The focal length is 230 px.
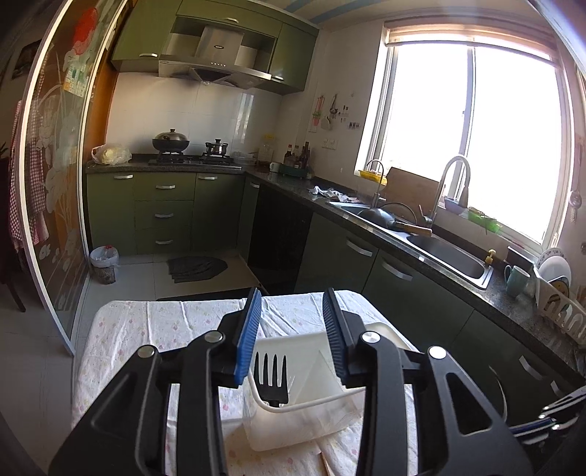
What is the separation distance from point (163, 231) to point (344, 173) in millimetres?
1478

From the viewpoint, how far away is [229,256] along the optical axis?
2.016m

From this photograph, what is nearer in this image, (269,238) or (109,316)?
(109,316)

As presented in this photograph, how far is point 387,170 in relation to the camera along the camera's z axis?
4.691ft

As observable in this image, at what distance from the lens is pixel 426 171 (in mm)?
1204

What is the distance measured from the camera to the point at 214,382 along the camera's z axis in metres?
0.063

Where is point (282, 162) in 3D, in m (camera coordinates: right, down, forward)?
(-0.079, -0.745, 2.069)

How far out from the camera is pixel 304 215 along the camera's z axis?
1139 mm

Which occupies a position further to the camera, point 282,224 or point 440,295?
point 282,224

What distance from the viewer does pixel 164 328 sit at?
315mm

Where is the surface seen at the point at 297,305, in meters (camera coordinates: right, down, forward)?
(0.013, 0.138, 0.465)

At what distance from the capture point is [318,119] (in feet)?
5.862

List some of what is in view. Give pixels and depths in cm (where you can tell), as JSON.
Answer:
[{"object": "white plastic utensil holder", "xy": [311, 395]}, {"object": "glass sliding door", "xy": [55, 165]}, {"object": "sink", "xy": [451, 256], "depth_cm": 87.6}, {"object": "stove", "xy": [194, 157]}]

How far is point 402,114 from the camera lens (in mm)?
1273

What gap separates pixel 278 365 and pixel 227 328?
105 millimetres

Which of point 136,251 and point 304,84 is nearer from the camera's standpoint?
point 136,251

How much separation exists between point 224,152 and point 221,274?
1.051m

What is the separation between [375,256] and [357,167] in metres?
0.982
